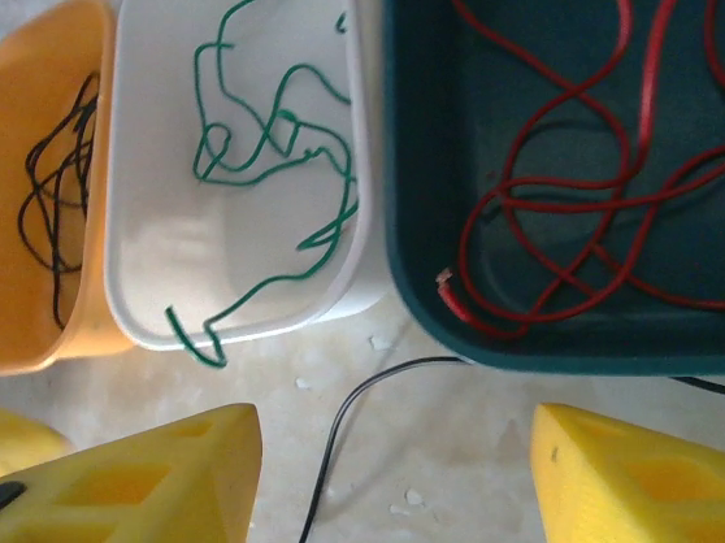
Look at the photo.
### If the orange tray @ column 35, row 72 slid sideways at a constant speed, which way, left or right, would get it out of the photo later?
Right.

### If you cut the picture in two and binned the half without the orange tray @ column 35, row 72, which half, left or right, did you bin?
Right.

